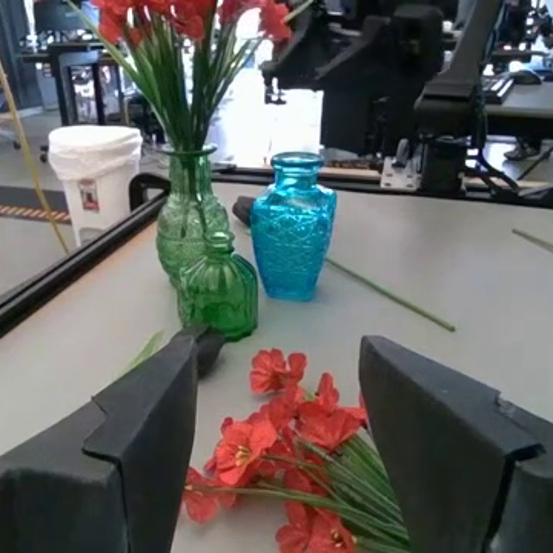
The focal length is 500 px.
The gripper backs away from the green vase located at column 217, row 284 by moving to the right.
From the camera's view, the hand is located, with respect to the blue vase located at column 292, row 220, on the left.
